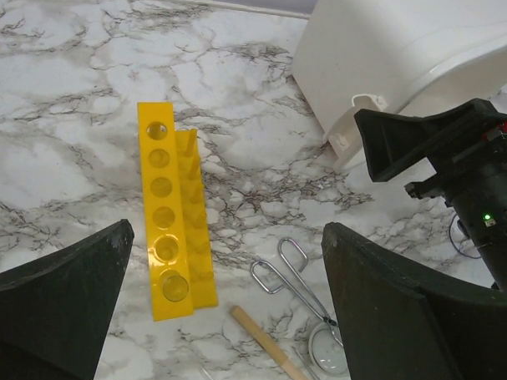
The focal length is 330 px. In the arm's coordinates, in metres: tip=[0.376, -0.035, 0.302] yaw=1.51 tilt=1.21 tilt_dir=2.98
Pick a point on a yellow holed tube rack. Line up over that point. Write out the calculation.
Yellow holed tube rack: pixel (183, 285)
Where the gripper would land: (187, 267)
Gap right in the picture ≈ -0.003 m
Gap up in the picture ≈ -0.017 m
Picture right, in the arm's axes = (cos(yaw), sin(yaw)) = (cos(1.51), sin(1.51)) = (0.061, 0.998)
Picture up, in the arm's axes = (-sin(yaw), cos(yaw)) = (-0.998, 0.061)
Move = gap right × picture right + gap up × picture up = -0.003 × (0.061, 0.998) + (-0.017) × (-0.998, 0.061) = (0.017, -0.004) m
Target = tip + move = (0.376, -0.035) + (0.017, -0.004) = (0.393, -0.039) m
Length of the move = √(0.017² + (-0.004)²) = 0.017 m
Lined up to begin with (within 0.02 m)? 0.017 < 0.02, so yes
